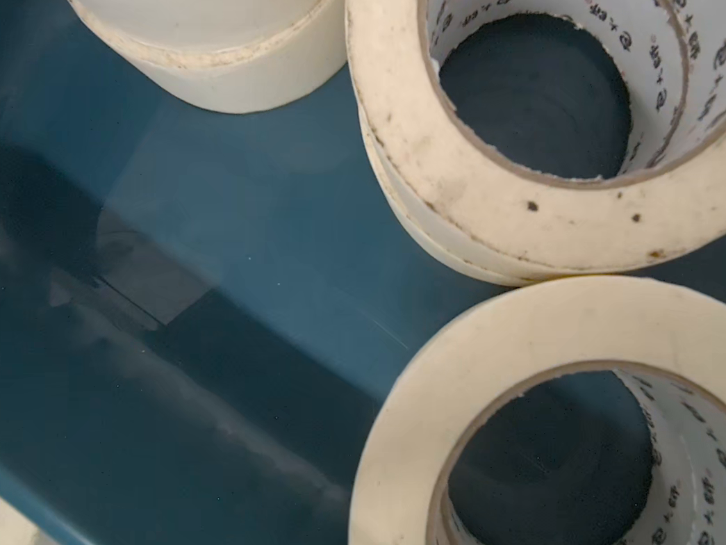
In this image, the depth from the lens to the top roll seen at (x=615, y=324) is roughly 4 in.
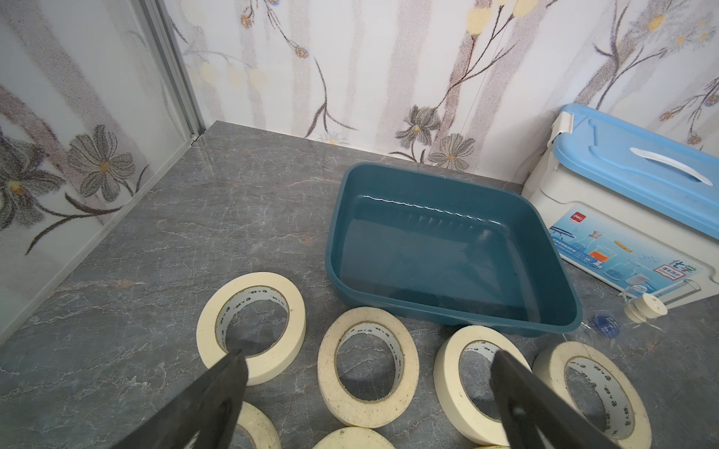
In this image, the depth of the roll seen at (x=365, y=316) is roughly 12 in.
